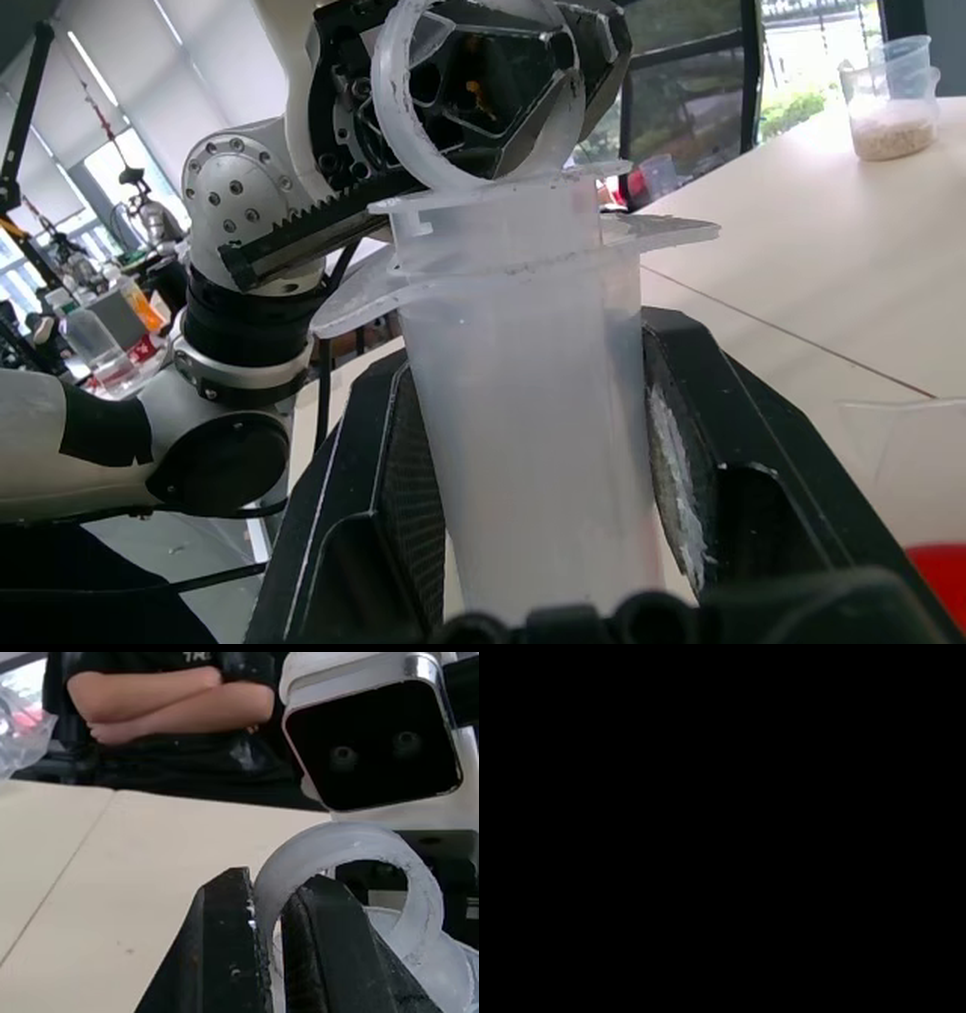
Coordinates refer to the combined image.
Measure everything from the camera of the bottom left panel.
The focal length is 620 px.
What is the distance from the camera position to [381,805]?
18.2 cm

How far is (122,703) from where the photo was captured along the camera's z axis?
1070 millimetres

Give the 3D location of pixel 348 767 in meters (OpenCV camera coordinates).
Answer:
(0.030, -0.018, 0.173)

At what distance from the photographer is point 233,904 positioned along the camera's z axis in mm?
82

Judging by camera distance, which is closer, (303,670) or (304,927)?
(304,927)

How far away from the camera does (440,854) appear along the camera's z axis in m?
0.175

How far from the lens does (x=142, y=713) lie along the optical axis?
108.2 cm

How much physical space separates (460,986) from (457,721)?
0.255 ft

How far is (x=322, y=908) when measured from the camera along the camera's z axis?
0.081m

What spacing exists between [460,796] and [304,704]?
0.054 metres

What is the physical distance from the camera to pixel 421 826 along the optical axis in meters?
0.186

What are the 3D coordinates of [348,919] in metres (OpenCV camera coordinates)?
(0.014, 0.011, 0.079)

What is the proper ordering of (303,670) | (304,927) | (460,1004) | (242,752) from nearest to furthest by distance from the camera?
(304,927)
(460,1004)
(303,670)
(242,752)

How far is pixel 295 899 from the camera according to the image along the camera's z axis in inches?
3.40

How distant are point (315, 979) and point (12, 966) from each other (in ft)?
1.290

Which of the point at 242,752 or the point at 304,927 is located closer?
the point at 304,927

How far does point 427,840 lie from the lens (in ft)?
0.604

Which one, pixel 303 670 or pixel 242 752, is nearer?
pixel 303 670

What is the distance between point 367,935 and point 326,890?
0.037ft

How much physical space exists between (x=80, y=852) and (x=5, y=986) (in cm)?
19.1

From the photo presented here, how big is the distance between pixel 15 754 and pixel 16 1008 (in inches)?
13.93

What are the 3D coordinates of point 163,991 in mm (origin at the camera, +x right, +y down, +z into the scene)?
(-9, 19, 72)

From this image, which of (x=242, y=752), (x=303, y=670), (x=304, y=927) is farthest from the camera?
(x=242, y=752)
